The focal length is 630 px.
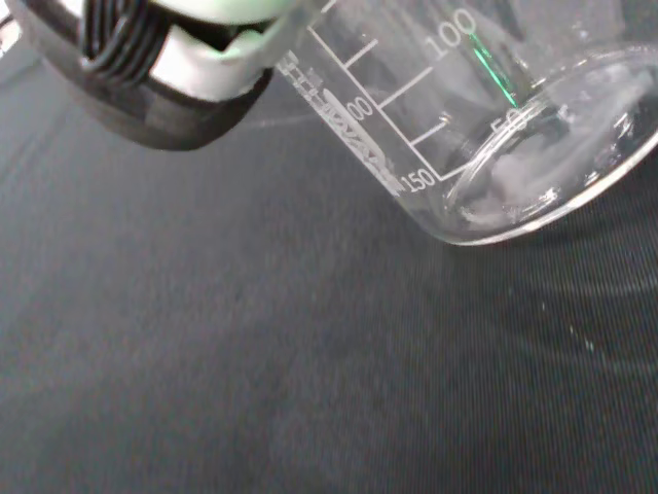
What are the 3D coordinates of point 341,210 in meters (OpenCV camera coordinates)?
(0.003, -0.011, 0.183)

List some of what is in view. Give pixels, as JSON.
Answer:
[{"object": "beaker", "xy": [494, 135]}]

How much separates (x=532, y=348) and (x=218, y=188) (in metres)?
0.141

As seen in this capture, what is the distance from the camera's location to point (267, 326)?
0.167 meters

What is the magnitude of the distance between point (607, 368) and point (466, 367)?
0.086ft

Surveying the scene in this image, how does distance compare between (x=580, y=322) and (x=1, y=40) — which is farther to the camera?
(x=1, y=40)

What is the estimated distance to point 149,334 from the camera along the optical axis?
0.633ft

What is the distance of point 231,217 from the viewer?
0.697ft

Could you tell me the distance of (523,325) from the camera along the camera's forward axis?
0.126 metres

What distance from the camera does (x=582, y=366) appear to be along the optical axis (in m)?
0.114

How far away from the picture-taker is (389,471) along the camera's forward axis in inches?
4.75

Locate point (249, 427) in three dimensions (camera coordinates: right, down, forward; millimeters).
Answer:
(-19, 42, 147)

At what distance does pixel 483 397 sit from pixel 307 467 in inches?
1.56

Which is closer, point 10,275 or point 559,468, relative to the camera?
point 559,468

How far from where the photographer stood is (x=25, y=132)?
0.422 meters

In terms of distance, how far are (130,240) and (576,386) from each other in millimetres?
178

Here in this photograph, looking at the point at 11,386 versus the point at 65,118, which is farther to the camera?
the point at 65,118

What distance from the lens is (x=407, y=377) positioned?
0.133 meters
